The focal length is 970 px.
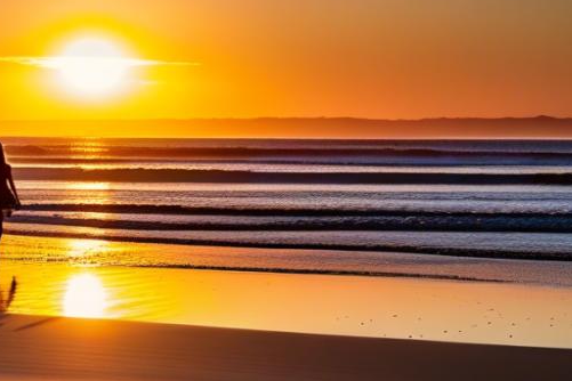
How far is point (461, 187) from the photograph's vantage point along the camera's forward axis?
4148 centimetres

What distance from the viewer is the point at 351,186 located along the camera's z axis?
135 feet

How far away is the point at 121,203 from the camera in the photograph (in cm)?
3102

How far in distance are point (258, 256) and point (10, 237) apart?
18.5 feet

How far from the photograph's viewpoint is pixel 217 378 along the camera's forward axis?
319 inches

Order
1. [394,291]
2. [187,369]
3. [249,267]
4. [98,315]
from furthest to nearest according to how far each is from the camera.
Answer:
1. [249,267]
2. [394,291]
3. [98,315]
4. [187,369]

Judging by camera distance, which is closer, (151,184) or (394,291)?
(394,291)

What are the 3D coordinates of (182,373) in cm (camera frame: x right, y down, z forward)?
(-88, 156, 815)

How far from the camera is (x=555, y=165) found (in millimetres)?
61348

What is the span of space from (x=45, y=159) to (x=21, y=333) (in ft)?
217

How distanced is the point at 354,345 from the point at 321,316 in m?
1.89

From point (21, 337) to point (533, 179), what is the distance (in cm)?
4099

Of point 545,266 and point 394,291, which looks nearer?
point 394,291

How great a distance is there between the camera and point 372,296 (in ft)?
43.4

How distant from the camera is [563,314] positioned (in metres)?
12.1

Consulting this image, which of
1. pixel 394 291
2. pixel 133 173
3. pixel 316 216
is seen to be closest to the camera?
pixel 394 291

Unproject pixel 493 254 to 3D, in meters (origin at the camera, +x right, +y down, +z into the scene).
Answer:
(3.92, 1.23, 18.95)

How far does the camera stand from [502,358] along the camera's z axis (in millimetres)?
9174

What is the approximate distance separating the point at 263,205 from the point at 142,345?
853 inches

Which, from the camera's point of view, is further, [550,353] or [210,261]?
[210,261]

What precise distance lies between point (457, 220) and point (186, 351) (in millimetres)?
18347

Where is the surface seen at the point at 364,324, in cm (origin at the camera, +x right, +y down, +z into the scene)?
(87, 150, 1095)

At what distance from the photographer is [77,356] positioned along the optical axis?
8.54 m
